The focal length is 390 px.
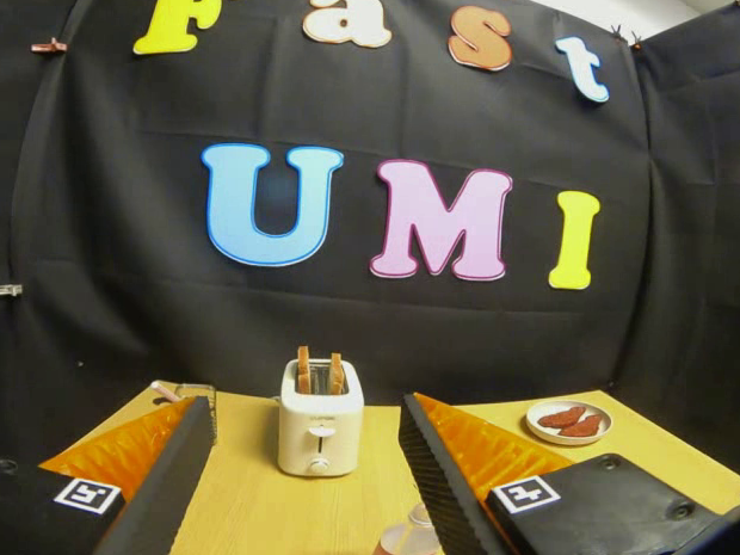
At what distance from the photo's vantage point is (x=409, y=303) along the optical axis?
0.916 meters

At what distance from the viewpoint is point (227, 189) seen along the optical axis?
80.1 cm

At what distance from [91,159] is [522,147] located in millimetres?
1110

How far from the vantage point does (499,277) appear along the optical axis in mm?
971

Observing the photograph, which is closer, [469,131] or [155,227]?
[155,227]

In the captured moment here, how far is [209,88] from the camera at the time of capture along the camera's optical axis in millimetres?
771

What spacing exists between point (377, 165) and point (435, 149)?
6.22 inches

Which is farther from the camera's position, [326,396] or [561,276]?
[561,276]

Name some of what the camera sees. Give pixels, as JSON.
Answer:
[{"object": "wooden worktop", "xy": [281, 548]}]

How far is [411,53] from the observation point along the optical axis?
879 mm

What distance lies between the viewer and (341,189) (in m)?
0.858

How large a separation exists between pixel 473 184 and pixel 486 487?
3.059 ft

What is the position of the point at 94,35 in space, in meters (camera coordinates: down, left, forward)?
(-0.746, 0.728, 0.659)

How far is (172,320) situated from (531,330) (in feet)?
3.003

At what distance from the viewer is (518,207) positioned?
97.1cm

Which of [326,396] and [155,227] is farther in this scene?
[155,227]

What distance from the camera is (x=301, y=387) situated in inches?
23.06

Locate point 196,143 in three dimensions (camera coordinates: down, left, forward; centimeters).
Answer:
(-34.6, 39.1, 77.7)
